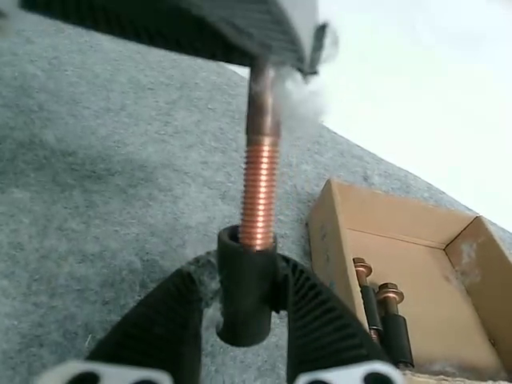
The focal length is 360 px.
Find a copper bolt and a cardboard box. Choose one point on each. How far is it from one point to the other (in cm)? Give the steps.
Copper bolt: pixel (264, 124), depth ≈ 9.8 cm
Cardboard box: pixel (443, 256), depth ≈ 34.9 cm
Offset in the image plane ≈ 19.0 cm
Depth offset = 34.9 - 9.8 = 25.1 cm
Total distance = sqrt(offset in the image plane^2 + depth offset^2) = sqrt(19.0^2 + 25.1^2) = 31.5 cm
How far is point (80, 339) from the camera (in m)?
0.195
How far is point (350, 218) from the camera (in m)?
0.328
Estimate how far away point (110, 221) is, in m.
0.260
